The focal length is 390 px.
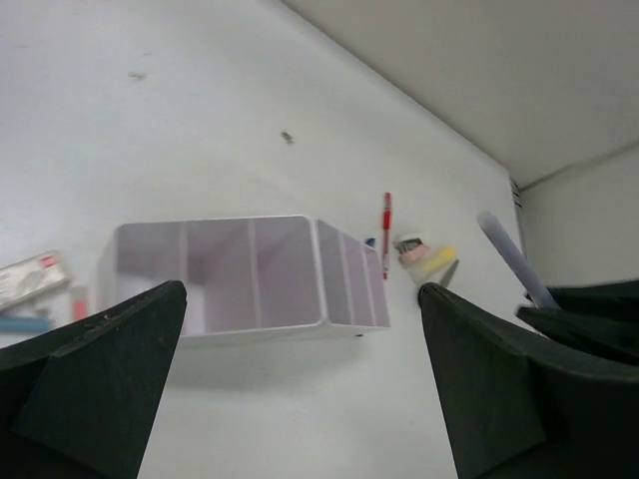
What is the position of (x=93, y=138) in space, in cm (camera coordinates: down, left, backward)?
(-10.6, 22.0, -38.2)

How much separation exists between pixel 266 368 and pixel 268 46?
45.6 centimetres

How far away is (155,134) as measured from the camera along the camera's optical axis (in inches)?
16.64

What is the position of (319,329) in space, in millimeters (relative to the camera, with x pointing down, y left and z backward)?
(69, -3, -321)

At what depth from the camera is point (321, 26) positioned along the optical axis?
0.663 metres

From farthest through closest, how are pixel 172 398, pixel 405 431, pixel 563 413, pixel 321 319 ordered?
1. pixel 405 431
2. pixel 172 398
3. pixel 321 319
4. pixel 563 413

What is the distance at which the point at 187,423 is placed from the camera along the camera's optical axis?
349 mm

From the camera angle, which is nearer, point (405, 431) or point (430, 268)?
point (405, 431)

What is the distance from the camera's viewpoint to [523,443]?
0.077m

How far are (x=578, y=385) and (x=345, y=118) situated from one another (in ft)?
2.005

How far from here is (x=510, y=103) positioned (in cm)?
77.7

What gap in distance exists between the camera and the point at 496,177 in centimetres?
88.0

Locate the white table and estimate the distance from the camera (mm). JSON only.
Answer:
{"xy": [200, 121], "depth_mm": 462}

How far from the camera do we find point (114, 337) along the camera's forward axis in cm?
9.8

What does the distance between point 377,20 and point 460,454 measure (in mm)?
693

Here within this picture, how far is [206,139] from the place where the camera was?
1.510 feet

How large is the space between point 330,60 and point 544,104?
0.446 metres

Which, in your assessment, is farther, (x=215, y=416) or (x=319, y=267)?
(x=215, y=416)
